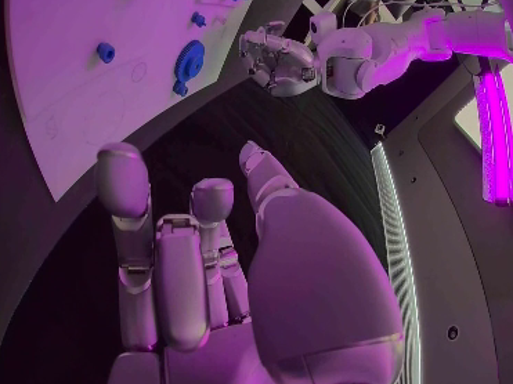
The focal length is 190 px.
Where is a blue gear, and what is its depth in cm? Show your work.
Pixel: (191, 61)
Edges: (175, 91), (199, 43)
Apparent size = √((199 - 175)² + (91 - 43)²) = 54 px
Physical size ≈ 7.4 cm
Depth = focal length × physical size / apparent size = 190 × 7.4 / 54 = 26.0 cm
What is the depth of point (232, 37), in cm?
32.3
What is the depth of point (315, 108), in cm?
179.9
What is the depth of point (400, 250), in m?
1.30
